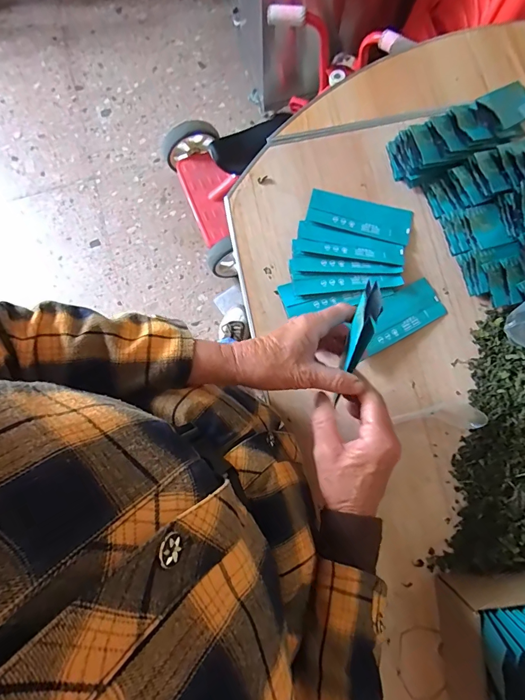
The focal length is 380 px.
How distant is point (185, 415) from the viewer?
31.0 centimetres

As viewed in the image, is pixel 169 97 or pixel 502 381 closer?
pixel 502 381

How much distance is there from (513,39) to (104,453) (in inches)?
30.07

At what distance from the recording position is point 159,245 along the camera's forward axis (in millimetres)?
1302

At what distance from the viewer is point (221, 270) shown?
1.195 metres

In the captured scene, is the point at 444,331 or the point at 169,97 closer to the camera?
the point at 444,331

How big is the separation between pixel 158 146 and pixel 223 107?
0.281 metres

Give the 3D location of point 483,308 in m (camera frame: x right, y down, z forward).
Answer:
(0.274, -0.051, 0.473)

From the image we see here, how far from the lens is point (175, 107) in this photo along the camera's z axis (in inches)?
54.10

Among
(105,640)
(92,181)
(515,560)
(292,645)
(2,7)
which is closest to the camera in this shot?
(105,640)

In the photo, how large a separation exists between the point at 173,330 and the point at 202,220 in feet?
3.079

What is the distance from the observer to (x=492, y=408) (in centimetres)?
44.4

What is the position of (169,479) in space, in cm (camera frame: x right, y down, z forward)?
(-4.7, 6.5, 19.1)

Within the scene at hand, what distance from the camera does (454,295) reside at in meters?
0.479

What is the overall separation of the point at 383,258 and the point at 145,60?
4.771 ft

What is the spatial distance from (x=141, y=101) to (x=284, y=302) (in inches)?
52.40

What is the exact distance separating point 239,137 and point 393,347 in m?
0.822

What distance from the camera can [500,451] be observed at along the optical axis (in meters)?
0.421

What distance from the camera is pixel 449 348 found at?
469 mm

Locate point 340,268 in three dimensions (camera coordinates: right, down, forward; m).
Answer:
(0.096, -0.101, 0.471)

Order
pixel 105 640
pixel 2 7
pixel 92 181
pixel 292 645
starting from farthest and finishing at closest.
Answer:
pixel 2 7 > pixel 92 181 > pixel 292 645 > pixel 105 640

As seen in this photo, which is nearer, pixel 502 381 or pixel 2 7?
pixel 502 381

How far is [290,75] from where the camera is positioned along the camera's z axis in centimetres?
130.2
